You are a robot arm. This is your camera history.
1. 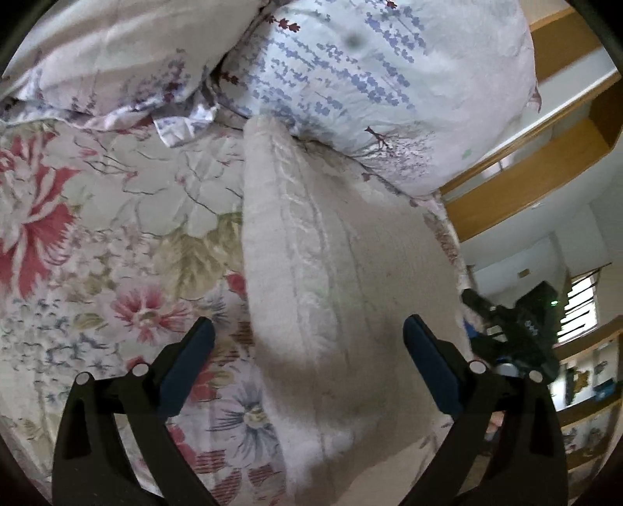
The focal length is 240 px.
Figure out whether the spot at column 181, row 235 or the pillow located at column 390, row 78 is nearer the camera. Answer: the spot at column 181, row 235
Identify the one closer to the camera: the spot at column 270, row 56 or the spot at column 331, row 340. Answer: the spot at column 331, row 340
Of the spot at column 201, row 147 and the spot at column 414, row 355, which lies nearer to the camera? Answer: the spot at column 414, row 355
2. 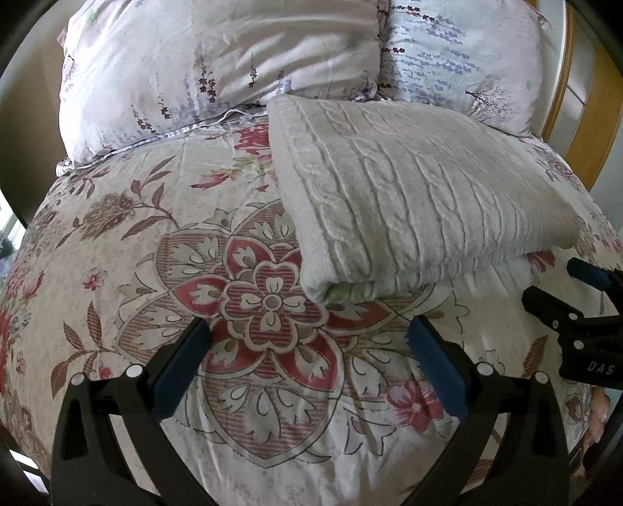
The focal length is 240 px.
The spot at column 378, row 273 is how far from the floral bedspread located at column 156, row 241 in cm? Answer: 14.9 centimeters
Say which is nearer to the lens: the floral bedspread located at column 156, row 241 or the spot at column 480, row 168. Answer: the spot at column 480, row 168
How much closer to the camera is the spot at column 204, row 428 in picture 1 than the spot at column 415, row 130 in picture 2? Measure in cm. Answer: 5.6 centimeters
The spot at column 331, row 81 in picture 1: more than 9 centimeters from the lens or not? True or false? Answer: true
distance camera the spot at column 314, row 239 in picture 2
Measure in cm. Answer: 9.5 centimeters
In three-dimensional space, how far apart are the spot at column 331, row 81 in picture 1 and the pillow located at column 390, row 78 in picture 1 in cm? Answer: 5.6 centimeters
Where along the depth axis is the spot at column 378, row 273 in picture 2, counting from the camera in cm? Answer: 9.6 centimeters
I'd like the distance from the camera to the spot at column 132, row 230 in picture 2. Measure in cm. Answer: 15.5 centimeters
